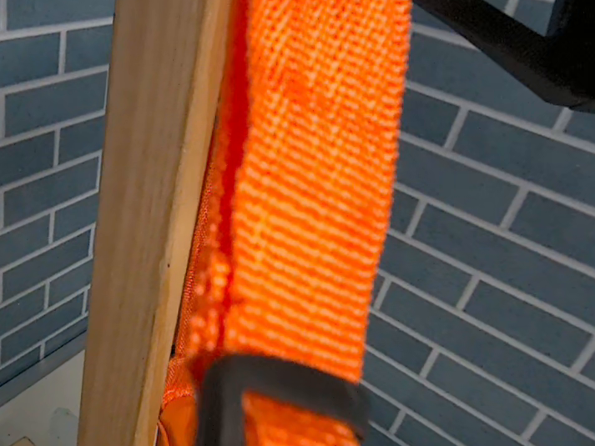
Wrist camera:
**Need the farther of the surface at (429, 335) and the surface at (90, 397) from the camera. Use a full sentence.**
When the surface at (429, 335) and the surface at (90, 397) are compared by camera distance, the farther is the surface at (429, 335).

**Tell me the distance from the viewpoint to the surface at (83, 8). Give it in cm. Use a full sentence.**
The distance from the camera to the surface at (83, 8) comes out to 44.2 centimeters.

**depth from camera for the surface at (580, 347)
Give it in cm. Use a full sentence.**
The estimated depth of the surface at (580, 347) from the camera is 54.6 centimeters.

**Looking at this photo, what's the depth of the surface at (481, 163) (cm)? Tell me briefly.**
The depth at the surface at (481, 163) is 52.9 centimeters.

